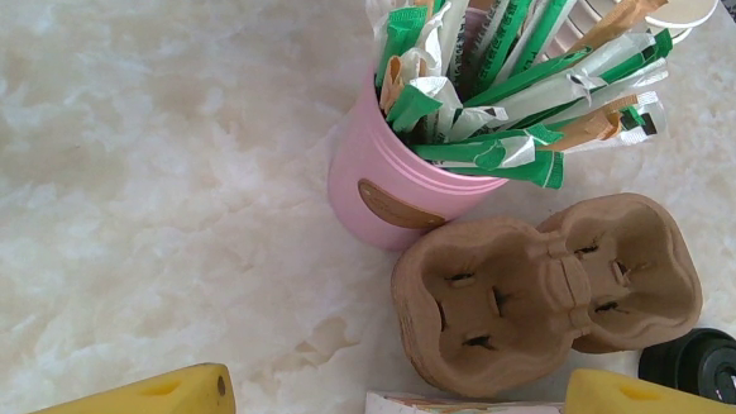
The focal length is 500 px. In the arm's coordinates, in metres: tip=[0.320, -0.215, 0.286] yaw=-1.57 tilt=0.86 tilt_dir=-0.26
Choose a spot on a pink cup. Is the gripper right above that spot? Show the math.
Pink cup: pixel (380, 193)
Spot straight below the gripper: (286, 395)
Gap right in the picture ≈ 0.038 m
Gap up in the picture ≈ 0.113 m
Picture right, in the arm's axes = (cos(yaw), sin(yaw)) = (cos(-1.57), sin(-1.57)) = (0.001, -1.000)
Picture up, in the arm's axes = (-sin(yaw), cos(yaw)) = (1.000, 0.001)
Move = gap right * picture right + gap up * picture up = 0.038 * (0.001, -1.000) + 0.113 * (1.000, 0.001) = (0.113, -0.038) m
Target = tip + move = (0.320, -0.215) + (0.113, -0.038) = (0.433, -0.253) m
Distance to move = sqrt(0.113^2 + (-0.038)^2) = 0.119 m
Lined up (within 0.02 m)? 0.119 >= 0.02, so no
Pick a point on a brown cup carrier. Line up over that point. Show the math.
Brown cup carrier: pixel (544, 288)
Spot straight below the gripper: (286, 395)
Gap right in the picture ≈ 0.153 m
Gap up in the picture ≈ 0.066 m
Picture right, in the arm's axes = (cos(yaw), sin(yaw)) = (cos(-1.57), sin(-1.57)) = (0.001, -1.000)
Picture up, in the arm's axes = (-sin(yaw), cos(yaw)) = (1.000, 0.001)
Move = gap right * picture right + gap up * picture up = 0.153 * (0.001, -1.000) + 0.066 * (1.000, 0.001) = (0.066, -0.153) m
Target = tip + move = (0.320, -0.215) + (0.066, -0.153) = (0.386, -0.368) m
Distance to move = sqrt(0.066^2 + (-0.153)^2) = 0.167 m
Lined up before the move (within 0.02 m)? 0.167 >= 0.02, so no
